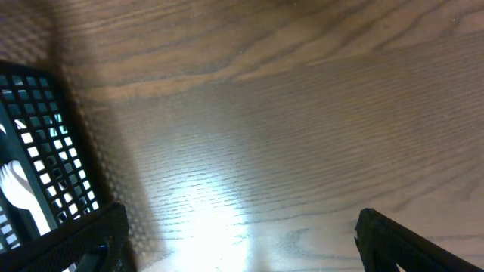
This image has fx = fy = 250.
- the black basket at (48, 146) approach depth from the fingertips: 12.1 centimeters
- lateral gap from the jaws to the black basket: left by 17.3 centimeters
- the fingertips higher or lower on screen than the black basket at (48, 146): lower
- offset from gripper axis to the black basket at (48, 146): left by 17.3 centimeters, down by 2.8 centimeters
